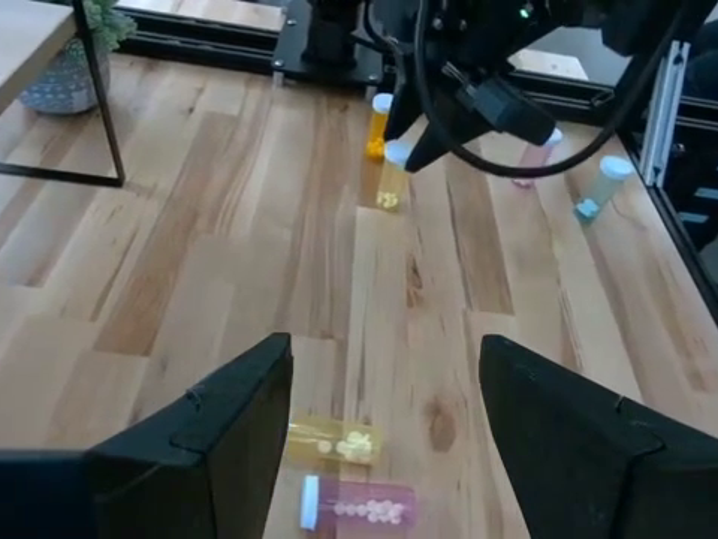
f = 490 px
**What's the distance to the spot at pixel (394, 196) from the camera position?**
About 458 mm.

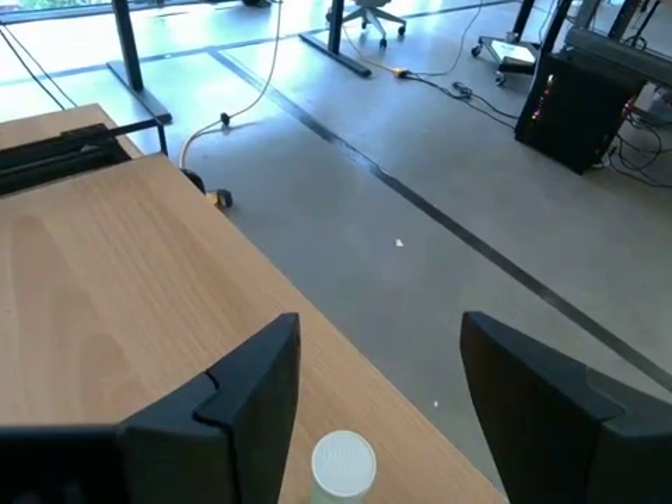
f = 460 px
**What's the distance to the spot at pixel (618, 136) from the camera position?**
About 2619 mm.

